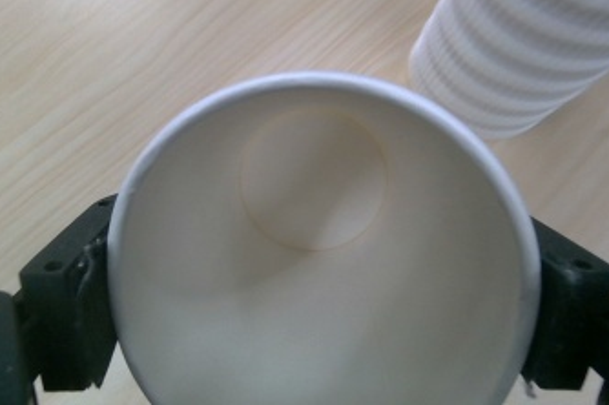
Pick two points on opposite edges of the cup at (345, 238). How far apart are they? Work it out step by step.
Actual span ≈ 7.6 cm
Edges: (108, 238), (533, 238)
Apparent span = 533 − 108 = 425 px
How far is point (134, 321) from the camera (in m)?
0.081
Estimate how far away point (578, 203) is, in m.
0.198
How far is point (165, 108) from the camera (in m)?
0.220
